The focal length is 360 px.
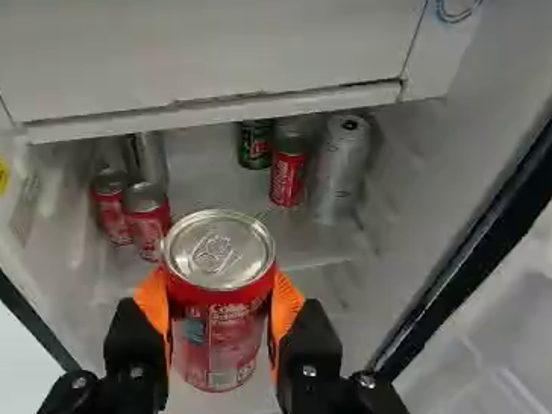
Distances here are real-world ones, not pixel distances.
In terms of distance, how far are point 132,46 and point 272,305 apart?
201 mm

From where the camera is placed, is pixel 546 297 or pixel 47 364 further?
pixel 47 364

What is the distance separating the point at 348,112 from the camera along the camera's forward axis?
19.69 inches

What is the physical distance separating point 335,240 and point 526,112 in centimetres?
29.8

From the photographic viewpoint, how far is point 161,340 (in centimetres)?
13.4

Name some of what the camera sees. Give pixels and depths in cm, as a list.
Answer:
- tall silver can (338,170): 50.1 cm
- red metal drink can (219,341): 19.4 cm

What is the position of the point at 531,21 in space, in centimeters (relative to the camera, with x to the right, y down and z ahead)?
(17.5, -12.8, 28.4)

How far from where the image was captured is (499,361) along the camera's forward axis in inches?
12.20

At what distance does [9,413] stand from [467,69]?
940 millimetres

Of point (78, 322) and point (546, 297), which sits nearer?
point (546, 297)

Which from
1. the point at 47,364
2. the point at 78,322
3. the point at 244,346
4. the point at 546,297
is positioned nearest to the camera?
the point at 244,346

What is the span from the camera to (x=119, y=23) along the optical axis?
0.756 feet

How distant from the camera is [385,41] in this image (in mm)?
316

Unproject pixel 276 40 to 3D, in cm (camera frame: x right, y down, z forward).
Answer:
(-0.1, -12.4, 28.1)

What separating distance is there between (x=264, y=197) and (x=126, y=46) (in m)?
0.394

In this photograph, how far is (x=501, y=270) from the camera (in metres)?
0.293

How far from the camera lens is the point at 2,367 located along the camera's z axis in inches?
27.86

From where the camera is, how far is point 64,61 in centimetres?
23.8
